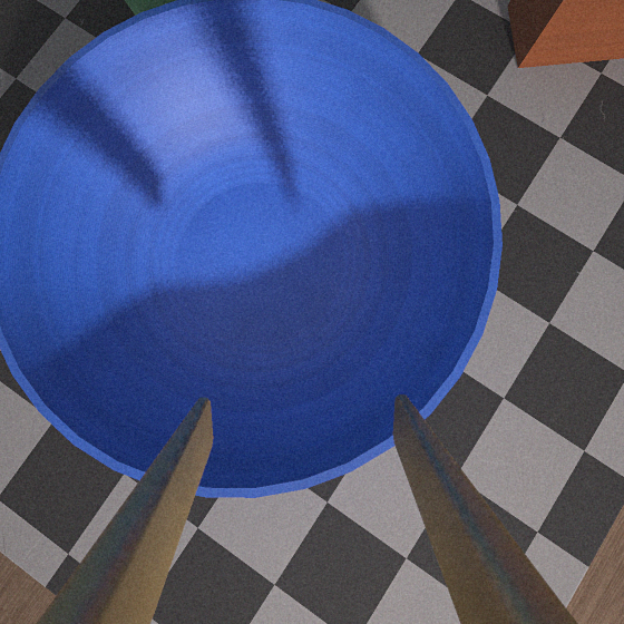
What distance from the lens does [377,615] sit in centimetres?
17.7

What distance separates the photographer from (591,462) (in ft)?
0.603

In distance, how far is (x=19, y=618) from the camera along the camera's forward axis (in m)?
1.037

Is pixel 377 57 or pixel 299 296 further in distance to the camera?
pixel 299 296

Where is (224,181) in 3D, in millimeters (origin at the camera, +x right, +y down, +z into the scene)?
(-42, -63, 199)

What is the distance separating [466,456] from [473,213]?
10.7 centimetres

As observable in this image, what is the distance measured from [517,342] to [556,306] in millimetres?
25

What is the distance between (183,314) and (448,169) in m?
0.129

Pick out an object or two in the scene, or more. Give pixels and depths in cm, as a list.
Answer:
- bowl (244, 241): 19.6 cm

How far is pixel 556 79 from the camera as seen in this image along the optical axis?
0.208 meters

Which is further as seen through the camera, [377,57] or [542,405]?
[542,405]

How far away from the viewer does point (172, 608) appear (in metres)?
0.179

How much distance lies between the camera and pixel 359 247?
19.2cm

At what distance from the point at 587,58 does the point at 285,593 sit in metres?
0.291

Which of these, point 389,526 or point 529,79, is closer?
point 389,526

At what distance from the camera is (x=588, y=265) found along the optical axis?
7.68 inches

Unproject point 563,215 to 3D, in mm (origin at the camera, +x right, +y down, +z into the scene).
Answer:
(121, -46, 198)

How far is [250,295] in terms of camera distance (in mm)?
192
